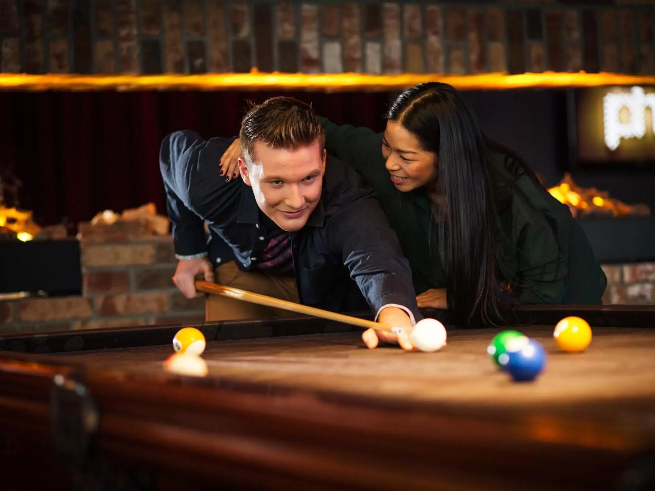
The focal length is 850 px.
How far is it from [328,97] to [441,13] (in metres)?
1.70

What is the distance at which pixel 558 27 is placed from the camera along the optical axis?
4.34 meters

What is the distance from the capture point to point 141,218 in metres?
3.99

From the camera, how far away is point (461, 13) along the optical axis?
13.7 ft

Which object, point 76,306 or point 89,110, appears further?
point 89,110

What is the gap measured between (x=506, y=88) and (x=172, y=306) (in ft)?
7.35

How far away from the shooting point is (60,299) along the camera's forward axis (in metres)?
3.72

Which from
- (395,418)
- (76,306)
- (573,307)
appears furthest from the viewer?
(76,306)

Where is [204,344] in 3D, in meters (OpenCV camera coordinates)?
(-0.26, 0.21, 1.79)

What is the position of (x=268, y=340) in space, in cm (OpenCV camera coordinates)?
(-14, 23, 203)

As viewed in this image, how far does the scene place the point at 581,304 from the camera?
8.07 ft

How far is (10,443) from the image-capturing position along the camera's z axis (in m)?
1.58

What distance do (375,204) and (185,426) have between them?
1.37 metres

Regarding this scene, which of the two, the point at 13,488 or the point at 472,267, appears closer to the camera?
the point at 13,488

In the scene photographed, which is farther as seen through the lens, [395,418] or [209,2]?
[209,2]

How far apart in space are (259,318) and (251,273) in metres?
0.27

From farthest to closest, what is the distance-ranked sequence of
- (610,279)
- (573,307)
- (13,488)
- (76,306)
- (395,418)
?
(610,279) > (76,306) > (573,307) > (13,488) > (395,418)

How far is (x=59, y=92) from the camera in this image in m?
5.15

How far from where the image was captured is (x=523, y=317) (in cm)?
221

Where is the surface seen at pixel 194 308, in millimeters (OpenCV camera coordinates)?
(-614, 293, 3918)

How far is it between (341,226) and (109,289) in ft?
6.03

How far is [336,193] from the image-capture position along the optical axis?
92.1 inches

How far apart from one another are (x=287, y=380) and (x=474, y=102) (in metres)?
4.62
